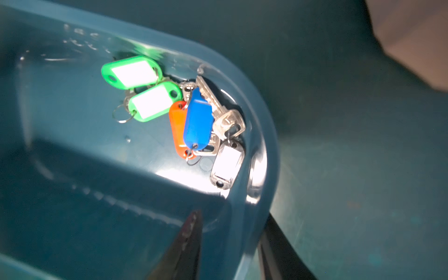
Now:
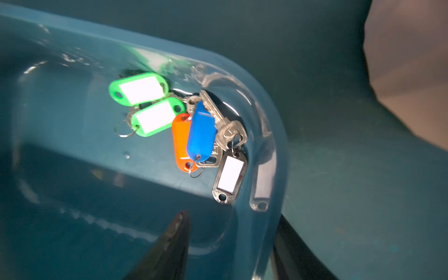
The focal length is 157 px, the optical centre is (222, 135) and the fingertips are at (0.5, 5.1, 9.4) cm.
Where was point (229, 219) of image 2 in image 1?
[224, 205]
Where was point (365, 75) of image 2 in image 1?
[367, 25]
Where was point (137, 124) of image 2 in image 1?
[134, 109]
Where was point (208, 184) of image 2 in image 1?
[206, 170]
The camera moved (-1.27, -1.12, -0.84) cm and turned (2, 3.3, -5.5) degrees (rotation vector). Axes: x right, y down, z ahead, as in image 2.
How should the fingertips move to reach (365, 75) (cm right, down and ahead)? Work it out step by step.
Match in image 1: (367, 25)
Lens distortion: small, but non-square pixels can throw off triangulation
Estimated depth: about 11.5 cm
Right of the camera: about 10.4 cm
Down from the camera: about -4.1 cm
Offset = (right, down, depth) - fingertips = (10.4, -4.1, 11.5) - (0.5, 5.1, 9.4) = (9.9, -9.2, 2.1) cm
If I closed now, would that point be between the fingertips? no
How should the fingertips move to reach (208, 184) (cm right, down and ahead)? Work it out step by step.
Match in image 1: (206, 170)
Lens distortion: small
Corrected for the turn = (206, 170) rotated by (-2, -3.3, 5.5) degrees = (193, 174)
Disparity in x = 193 - 208 = -15 px
Pixels from centre = 193 - 222 = -29 px
Depth = (focal length * move right - pixels from centre * move ahead) / disparity = (157 * (-1.27) - (-29) * (-0.84)) / (-15) = (-199.39 - 24.36) / (-15) = -223.75 / (-15) = 14.9 cm
Right of the camera: about -1.3 cm
Down from the camera: about 4.3 cm
Offset = (right, down, depth) - fingertips = (-1.3, 4.3, 14.9) - (0.5, 5.1, 9.4) = (-1.8, -0.8, 5.5) cm
If I closed now, would that point be between the fingertips? no
